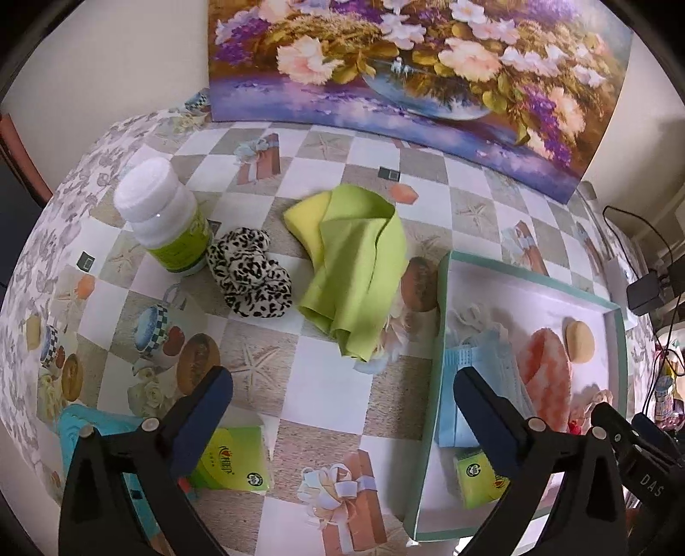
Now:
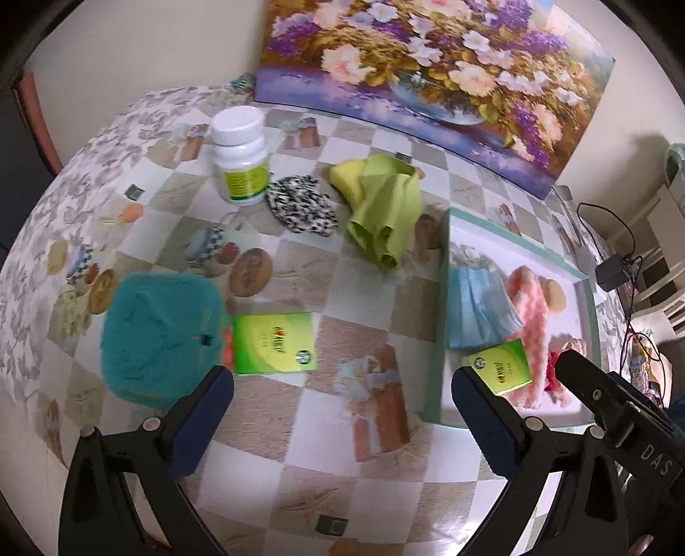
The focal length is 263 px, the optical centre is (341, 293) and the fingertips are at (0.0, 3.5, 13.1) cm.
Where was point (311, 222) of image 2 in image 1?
[254, 304]
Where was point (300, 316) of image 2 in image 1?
[247, 433]
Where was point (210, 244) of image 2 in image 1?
[156, 329]
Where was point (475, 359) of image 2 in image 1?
[468, 465]
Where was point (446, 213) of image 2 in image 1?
[445, 256]
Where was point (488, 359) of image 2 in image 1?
[484, 465]
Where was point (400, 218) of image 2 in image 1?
[370, 293]
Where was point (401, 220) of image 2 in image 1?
[370, 296]
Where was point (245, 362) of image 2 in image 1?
[196, 477]
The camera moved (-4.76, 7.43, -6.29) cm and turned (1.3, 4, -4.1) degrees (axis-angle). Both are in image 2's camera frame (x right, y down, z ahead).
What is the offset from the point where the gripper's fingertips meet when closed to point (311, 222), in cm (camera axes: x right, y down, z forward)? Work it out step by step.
In image 1: (254, 304)
Lens distortion: small
With the camera's turn undone = (254, 304) rotated by (-1.3, -4, 4.1) degrees = (232, 303)
Shift in y = 303 − 222 = 81 px
Pixels from centre = 303 − 293 = 10 px
Depth = (focal length × move down − pixels from centre × move ahead) / shift = (263 × 7.43 − 10 × (-6.29)) / 81 = (1954.09 − (-62.9)) / 81 = 2016.99 / 81 = 24.9 cm
Right of the camera ≈ -2.9 cm
Down from the camera ≈ -7.0 cm
From the fingertips = (right, down, depth) − fingertips = (-2.9, -7.0, 24.9) − (0.0, 3.5, 13.1) = (-2.9, -10.5, 11.8) cm
Between the fingers? no
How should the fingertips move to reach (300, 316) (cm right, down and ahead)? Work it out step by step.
In image 1: (247, 433)
Lens distortion: too large to triangulate
Depth ≈ 20.6 cm
Right of the camera = (x − centre x) × depth / focal length = (300 − 341) × 20.6 / 263 = -3.2 cm
Down from the camera = (y − centre y) × depth / focal length = (316 − 293) × 20.6 / 263 = 1.8 cm
From the fingertips = (right, down, depth) − fingertips = (-3.2, 1.8, 20.6) − (0.0, 3.5, 13.1) = (-3.2, -1.7, 7.5) cm
Between the fingers? no
